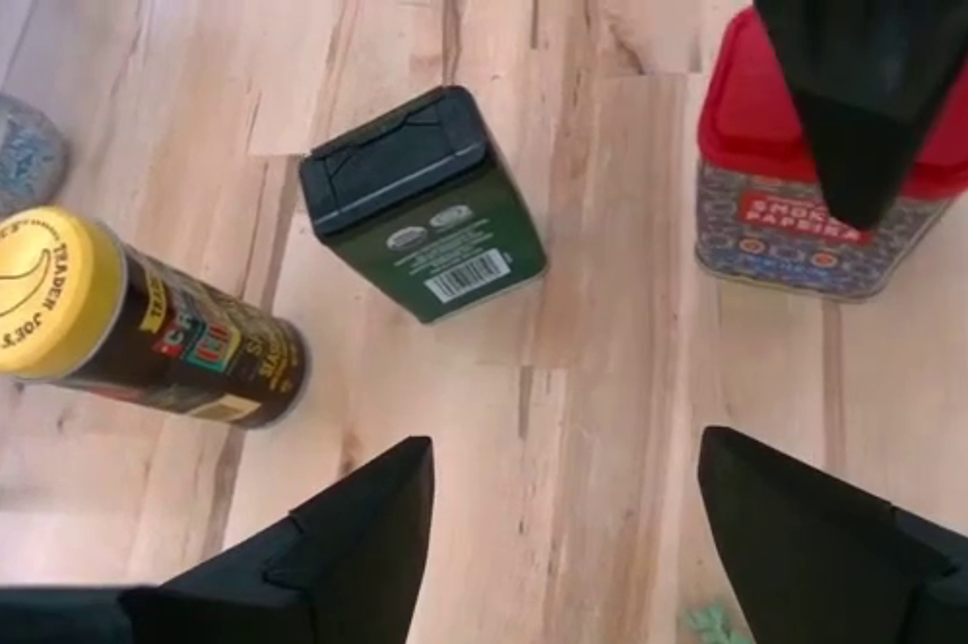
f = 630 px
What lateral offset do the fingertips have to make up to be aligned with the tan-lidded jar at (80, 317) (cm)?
left 12.4cm
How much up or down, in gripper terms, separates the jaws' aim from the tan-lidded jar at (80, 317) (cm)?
up 0.8cm
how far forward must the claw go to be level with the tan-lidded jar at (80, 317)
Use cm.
6.2cm
